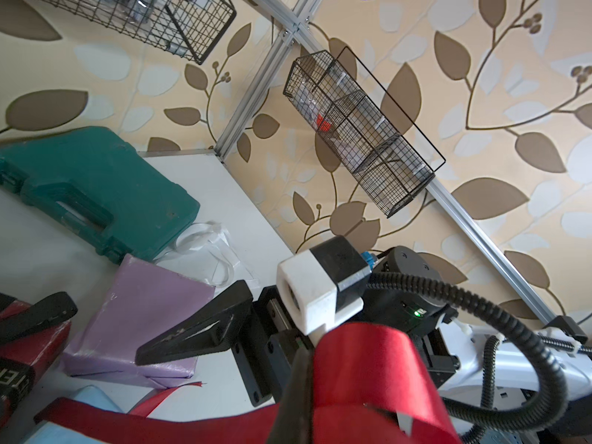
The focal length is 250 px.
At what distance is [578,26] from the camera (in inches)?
16.49

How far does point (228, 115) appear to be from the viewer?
77.3cm

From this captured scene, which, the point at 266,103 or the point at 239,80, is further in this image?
the point at 266,103

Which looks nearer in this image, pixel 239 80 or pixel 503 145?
pixel 503 145

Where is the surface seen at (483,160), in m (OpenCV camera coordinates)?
(0.429, -0.131, 0.534)

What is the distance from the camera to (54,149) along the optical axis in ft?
1.425

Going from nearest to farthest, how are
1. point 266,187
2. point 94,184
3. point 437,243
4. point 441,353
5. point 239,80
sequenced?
point 441,353 → point 94,184 → point 437,243 → point 239,80 → point 266,187

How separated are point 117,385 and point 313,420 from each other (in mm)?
411

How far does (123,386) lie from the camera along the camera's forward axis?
1.164 feet

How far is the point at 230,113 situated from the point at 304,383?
803 mm

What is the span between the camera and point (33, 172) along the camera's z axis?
39.5cm

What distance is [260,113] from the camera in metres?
0.781

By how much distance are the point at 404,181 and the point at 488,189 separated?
0.187 meters

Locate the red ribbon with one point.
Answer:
(366, 376)

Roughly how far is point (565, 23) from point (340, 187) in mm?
536

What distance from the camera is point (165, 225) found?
1.570 feet

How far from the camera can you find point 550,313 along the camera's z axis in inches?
20.59

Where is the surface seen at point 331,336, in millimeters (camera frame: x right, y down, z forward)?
(13, 37, 85)
